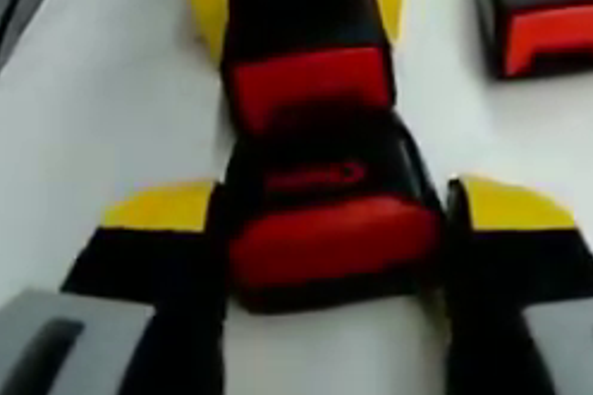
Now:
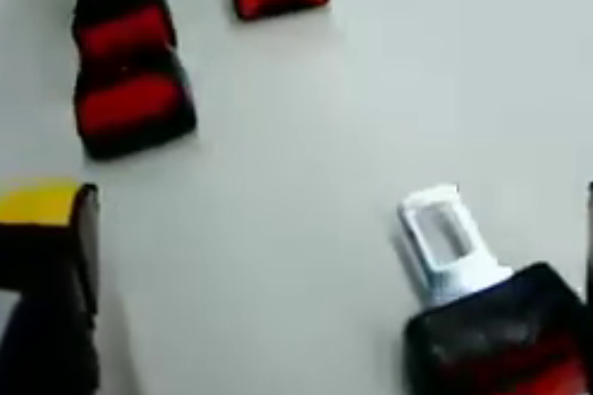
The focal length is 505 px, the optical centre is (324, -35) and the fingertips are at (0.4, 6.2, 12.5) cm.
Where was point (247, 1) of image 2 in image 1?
[514, 52]
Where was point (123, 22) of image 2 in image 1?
[317, 59]
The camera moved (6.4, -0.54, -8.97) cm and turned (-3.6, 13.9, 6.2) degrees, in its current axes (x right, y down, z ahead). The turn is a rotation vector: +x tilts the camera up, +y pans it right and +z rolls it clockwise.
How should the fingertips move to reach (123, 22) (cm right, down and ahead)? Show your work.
Match in image 1: (317, 59)
Lens distortion: too large to triangulate
Depth by eye ≈ 22.5 cm
Right of the camera ≈ -9.6 cm
Down from the camera ≈ 2.7 cm
From the fingertips = (right, down, depth) − fingertips = (-9.6, 2.7, 22.5) − (0.4, 6.2, 12.5) = (-10.0, -3.5, 10.0) cm
Between the fingers? no
